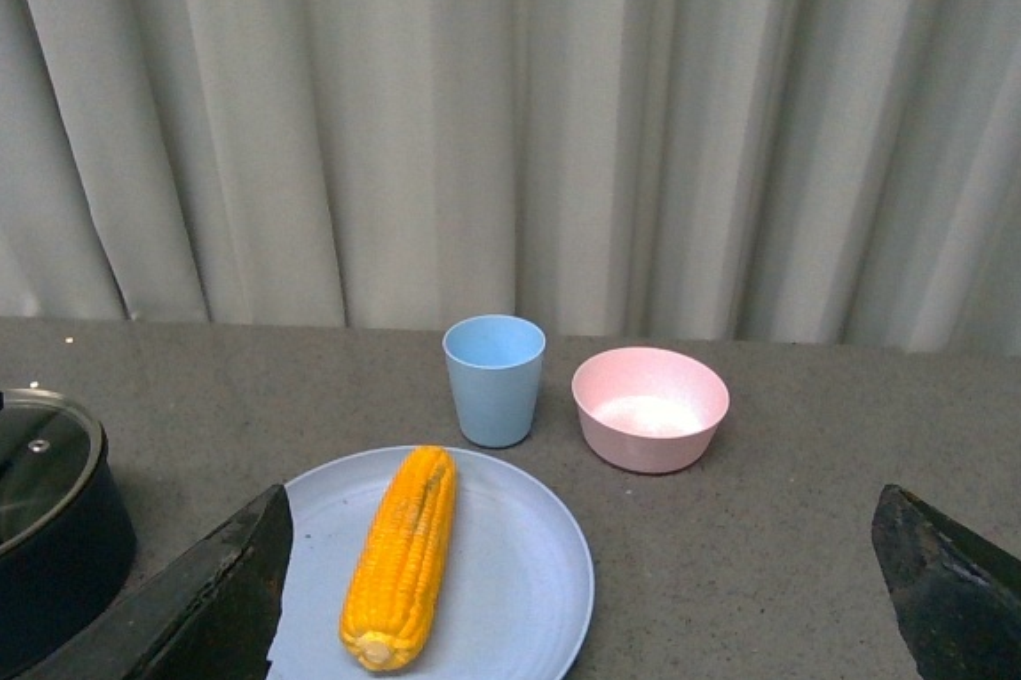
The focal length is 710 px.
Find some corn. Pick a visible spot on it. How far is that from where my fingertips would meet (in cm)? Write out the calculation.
Where the fingertips would meet: at (566, 502), depth ~ 10.0 cm
Corn: at (396, 579), depth ~ 37.8 cm
Forward = object depth - fingertip depth = 37.8 - 10.0 = 27.8 cm
Right of the fingertips ~ -6.9 cm
Down from the fingertips ~ 10.4 cm
Distance = sqrt(forward**2 + right**2 + down**2) = sqrt(27.8**2 + (-6.9)**2 + 10.4**2) = 30.5 cm
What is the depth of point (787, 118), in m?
0.64
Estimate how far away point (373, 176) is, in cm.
64.5
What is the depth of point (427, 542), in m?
0.41
